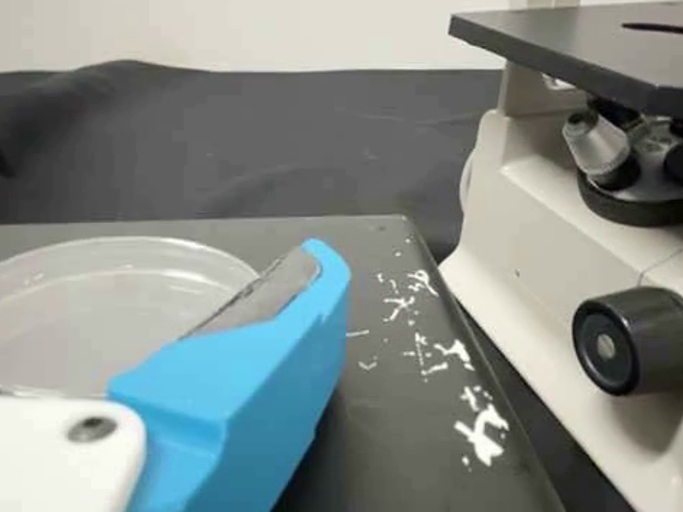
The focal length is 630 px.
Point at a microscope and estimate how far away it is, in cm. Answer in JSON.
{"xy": [617, 261], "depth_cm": 27.3}
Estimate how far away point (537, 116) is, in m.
0.357
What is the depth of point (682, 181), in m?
0.271
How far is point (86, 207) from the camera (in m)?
0.587
